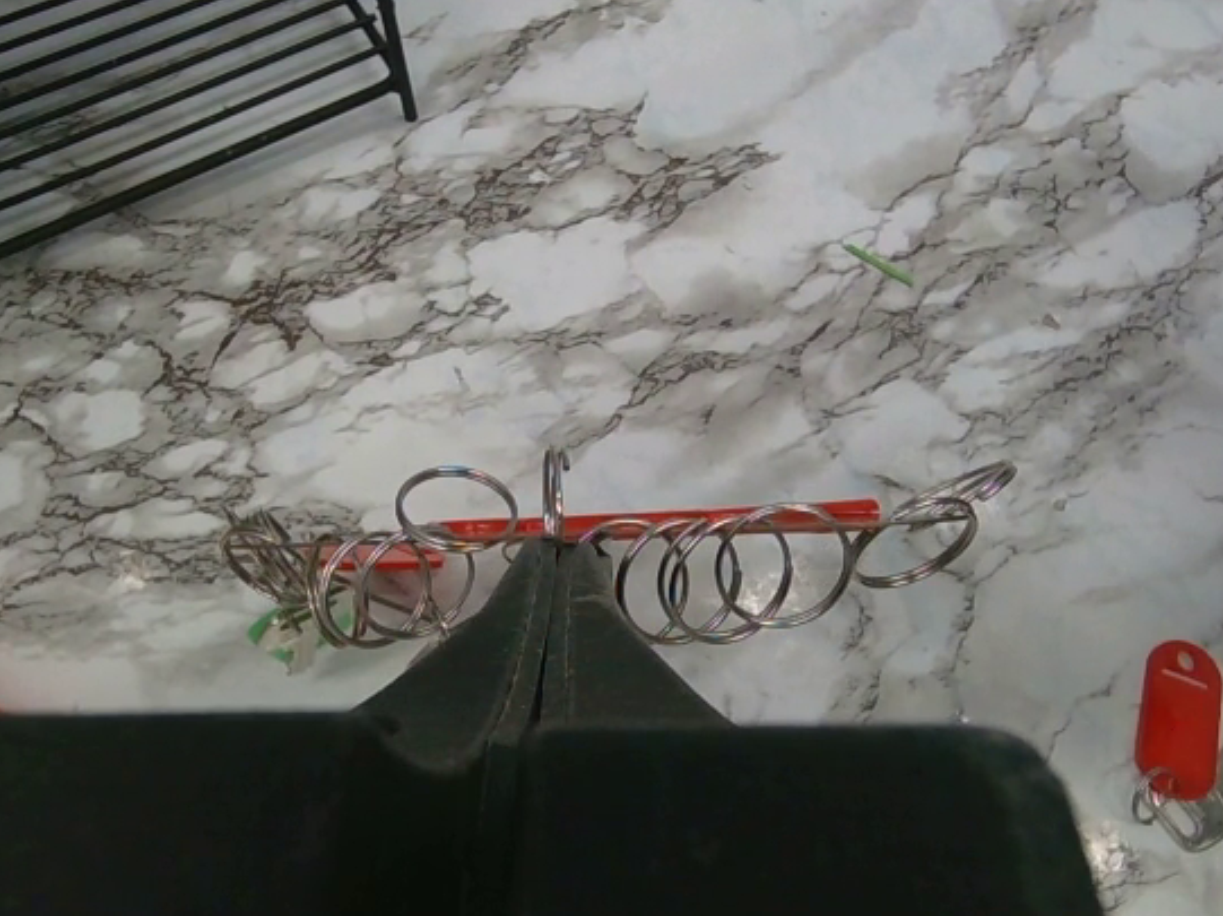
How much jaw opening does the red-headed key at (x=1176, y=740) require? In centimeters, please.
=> 2 centimeters
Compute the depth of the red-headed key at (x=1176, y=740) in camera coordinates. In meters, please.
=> 0.26 meters
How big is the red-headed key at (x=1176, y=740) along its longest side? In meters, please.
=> 0.05 meters
